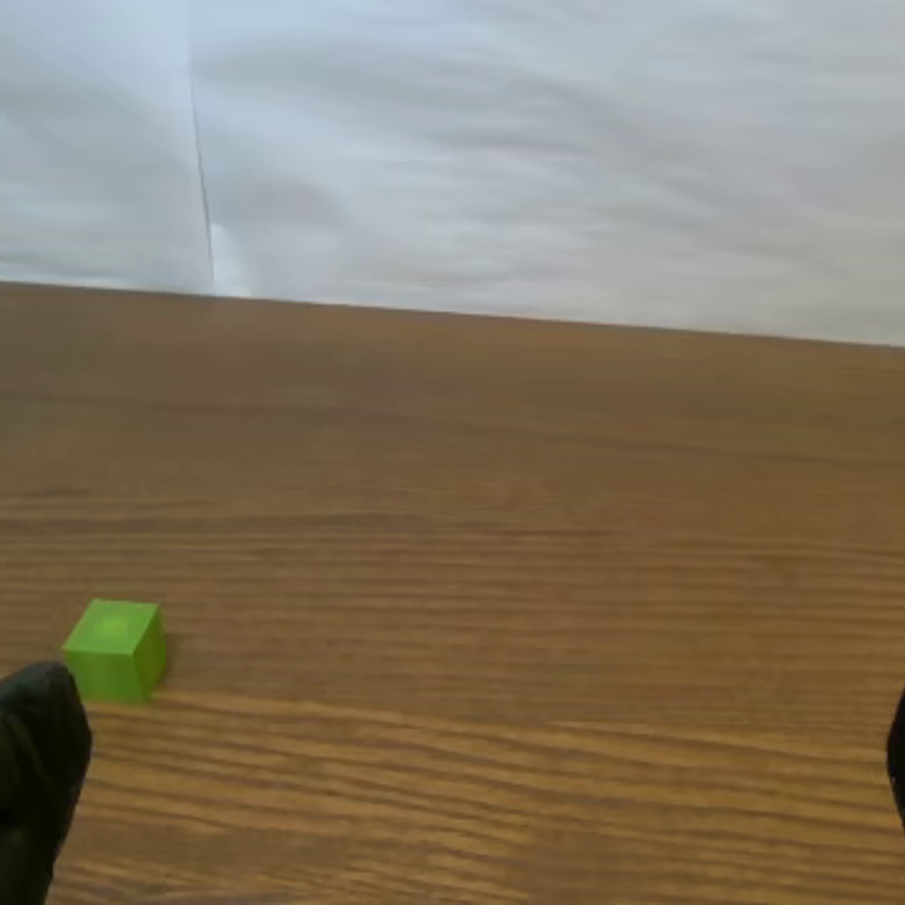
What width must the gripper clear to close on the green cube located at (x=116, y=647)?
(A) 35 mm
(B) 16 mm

(A)

